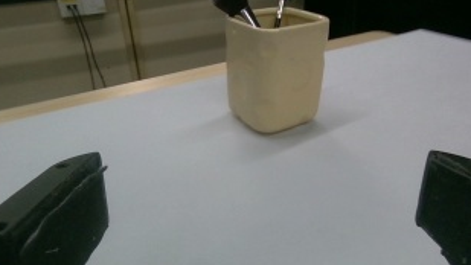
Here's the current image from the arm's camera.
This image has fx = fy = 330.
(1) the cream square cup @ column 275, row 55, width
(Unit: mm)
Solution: Something like 94 mm.
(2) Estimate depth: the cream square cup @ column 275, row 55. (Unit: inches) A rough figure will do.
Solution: Close to 11 in.
